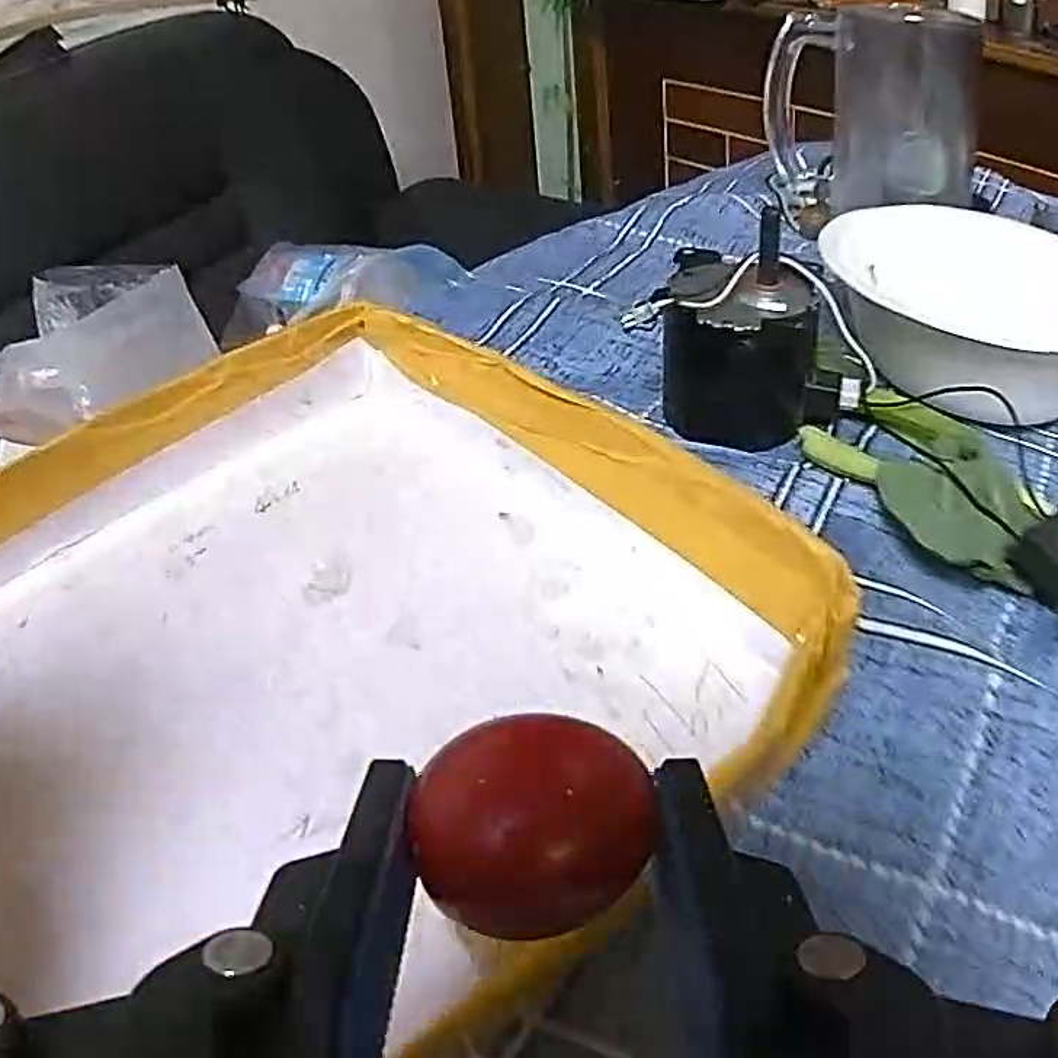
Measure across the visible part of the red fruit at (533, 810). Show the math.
Real size ≈ 2.7 cm
Endpoints: (533, 714), (533, 941)
Size in pixels = 941 − 714 = 227 px
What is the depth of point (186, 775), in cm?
22.7
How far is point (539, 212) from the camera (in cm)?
109.2
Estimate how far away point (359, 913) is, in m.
0.079
